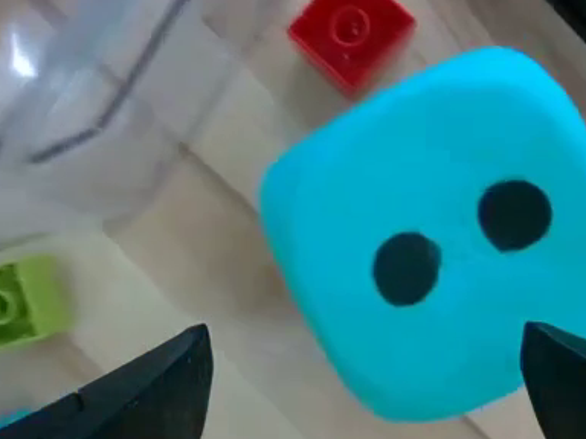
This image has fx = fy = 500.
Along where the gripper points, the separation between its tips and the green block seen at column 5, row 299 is 0.079 m.
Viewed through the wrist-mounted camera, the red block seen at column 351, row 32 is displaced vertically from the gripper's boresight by 0.072 m up.
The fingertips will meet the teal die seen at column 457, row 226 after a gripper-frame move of 0.019 m to the right, 0.024 m up and 0.016 m forward.
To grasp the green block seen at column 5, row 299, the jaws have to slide left.
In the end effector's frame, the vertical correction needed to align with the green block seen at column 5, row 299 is 0.023 m down.
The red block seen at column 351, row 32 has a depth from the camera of 0.169 m.
